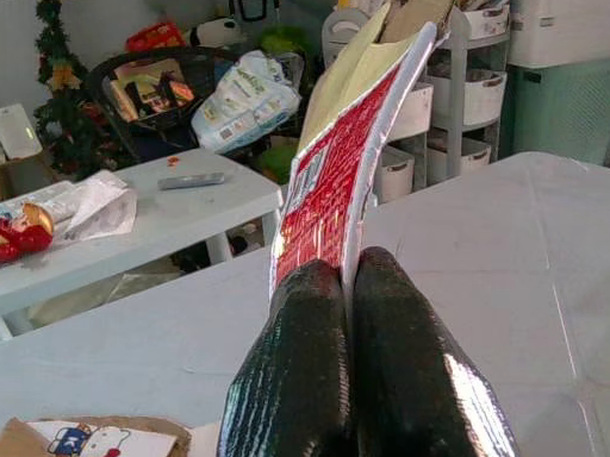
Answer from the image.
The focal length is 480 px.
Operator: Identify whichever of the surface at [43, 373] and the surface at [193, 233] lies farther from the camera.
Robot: Between the surface at [43, 373] and the surface at [193, 233], the one lying at greater depth is the surface at [193, 233].
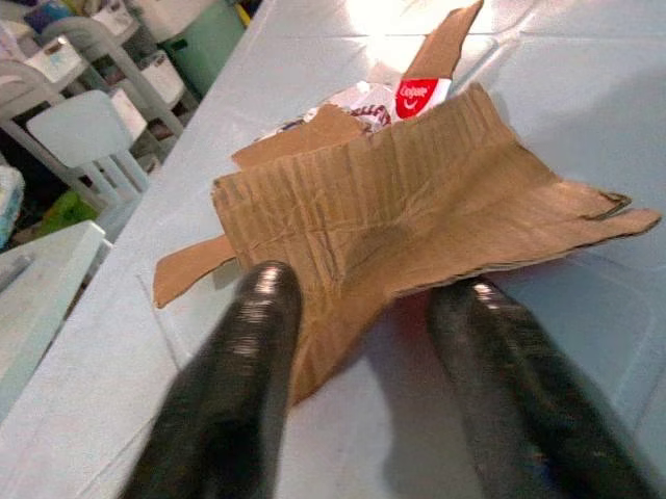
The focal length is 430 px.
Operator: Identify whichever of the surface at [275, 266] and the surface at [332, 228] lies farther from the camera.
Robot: Between the surface at [275, 266] and the surface at [332, 228], the one lying at greater depth is the surface at [332, 228].
